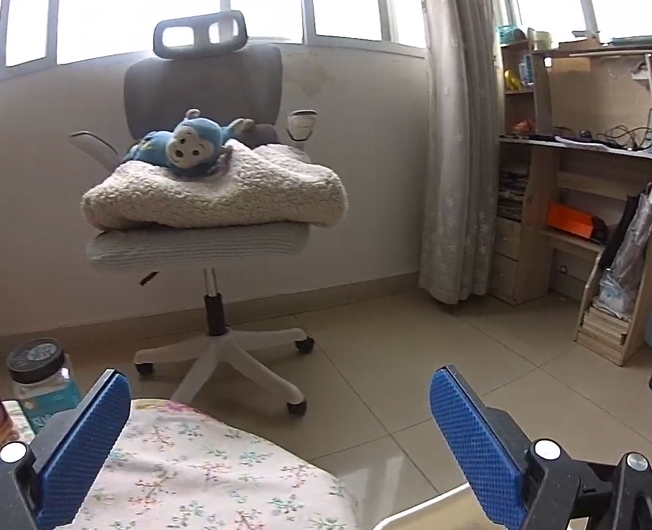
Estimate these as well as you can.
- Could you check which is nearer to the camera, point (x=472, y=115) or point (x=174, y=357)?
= point (x=174, y=357)
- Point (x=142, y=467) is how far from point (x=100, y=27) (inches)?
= 54.3
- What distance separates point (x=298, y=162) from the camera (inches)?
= 31.7
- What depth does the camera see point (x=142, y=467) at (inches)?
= 16.0
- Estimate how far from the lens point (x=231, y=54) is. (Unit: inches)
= 40.8
